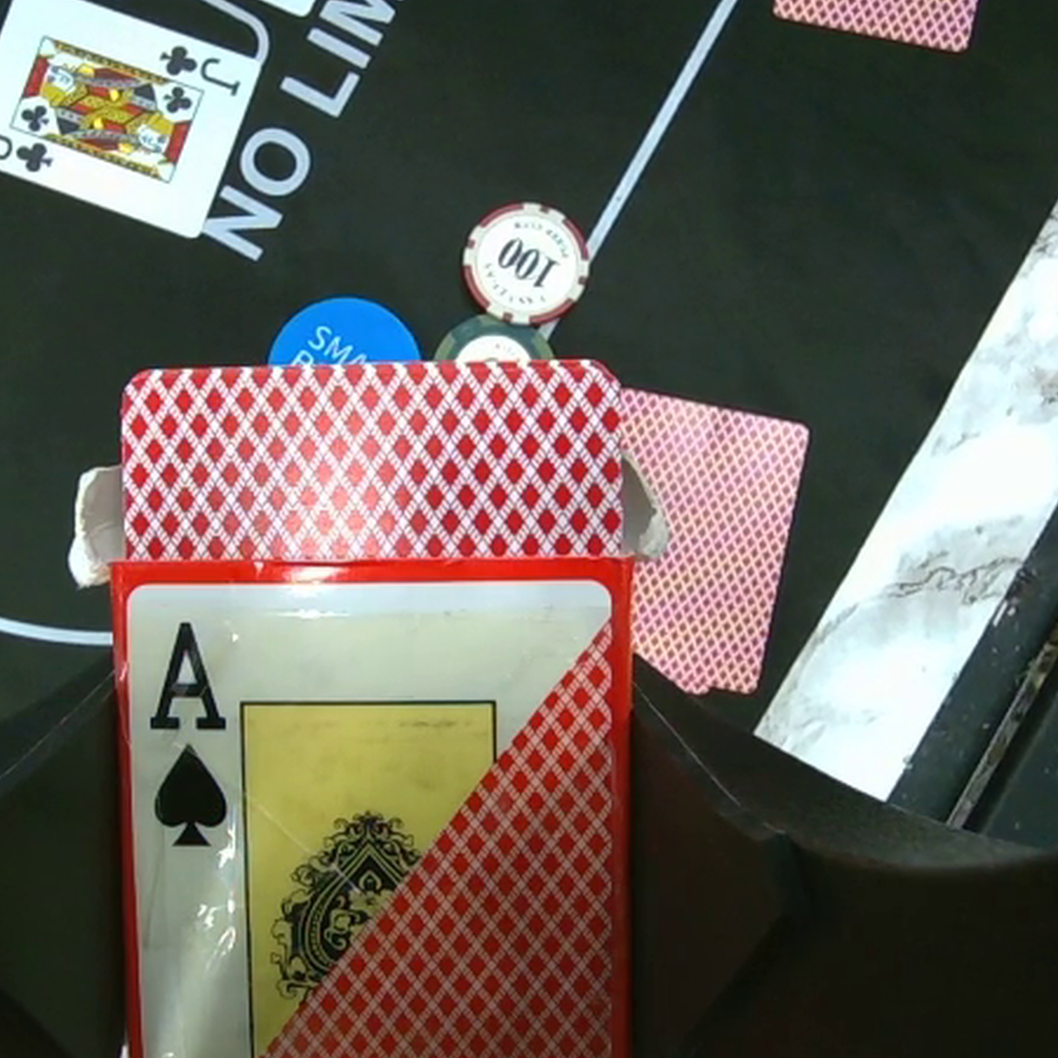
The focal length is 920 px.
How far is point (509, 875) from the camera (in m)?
0.111
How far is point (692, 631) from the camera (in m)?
0.296
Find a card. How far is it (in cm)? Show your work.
Pixel: (102, 106)
Edge pixels: (78, 199), (140, 21)
Apparent size = √((140 - 78)² + (199 - 21)²) = 188 px
Real size ≈ 6.3 cm
Distance = focal length · real size / apparent size = 920 · 6.3 / 188 = 30.8 cm
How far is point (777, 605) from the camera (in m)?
0.295
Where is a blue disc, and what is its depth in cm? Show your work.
Pixel: (337, 330)
Edge pixels: (283, 330), (407, 330)
Apparent size = 407 - 283 = 124 px
Real size ≈ 4.0 cm
Distance = focal length · real size / apparent size = 920 · 4.0 / 124 = 29.7 cm
